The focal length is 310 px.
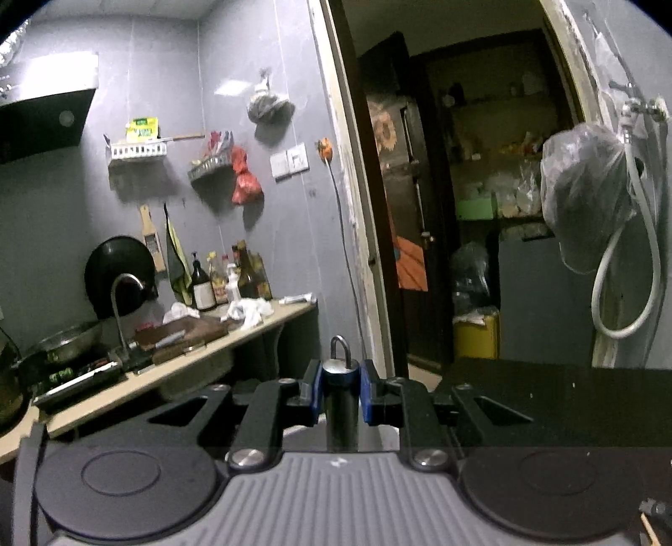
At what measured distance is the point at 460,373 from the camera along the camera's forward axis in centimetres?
52.2

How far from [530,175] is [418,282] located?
994 millimetres

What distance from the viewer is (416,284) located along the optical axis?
1.750 meters

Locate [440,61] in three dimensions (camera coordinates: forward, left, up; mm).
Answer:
(1583, -674, 1558)

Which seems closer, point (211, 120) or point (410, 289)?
point (211, 120)

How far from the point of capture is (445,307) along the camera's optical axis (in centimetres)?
166.8

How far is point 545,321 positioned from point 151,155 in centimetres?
165.8

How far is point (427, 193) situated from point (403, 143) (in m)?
0.309

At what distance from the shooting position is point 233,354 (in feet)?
3.356

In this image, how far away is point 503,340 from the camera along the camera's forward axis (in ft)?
3.663

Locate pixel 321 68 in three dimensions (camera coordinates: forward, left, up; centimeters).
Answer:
(82.5, 6.2, 73.8)

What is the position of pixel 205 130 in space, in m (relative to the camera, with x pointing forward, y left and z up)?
(1.243, 0.649, 0.781)

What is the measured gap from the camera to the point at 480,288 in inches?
63.98

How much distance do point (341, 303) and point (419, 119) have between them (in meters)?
1.089

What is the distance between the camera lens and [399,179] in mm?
1607

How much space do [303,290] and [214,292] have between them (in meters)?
0.415

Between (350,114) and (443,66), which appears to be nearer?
(350,114)

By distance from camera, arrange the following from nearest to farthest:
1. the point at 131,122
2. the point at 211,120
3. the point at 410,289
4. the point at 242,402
the point at 242,402, the point at 131,122, the point at 211,120, the point at 410,289

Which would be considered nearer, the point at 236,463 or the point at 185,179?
the point at 236,463

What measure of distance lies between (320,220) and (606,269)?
83.9 cm

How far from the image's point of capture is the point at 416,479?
0.162 ft

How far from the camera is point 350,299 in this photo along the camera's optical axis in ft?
3.379

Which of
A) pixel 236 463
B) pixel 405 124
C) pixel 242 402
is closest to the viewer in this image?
pixel 236 463
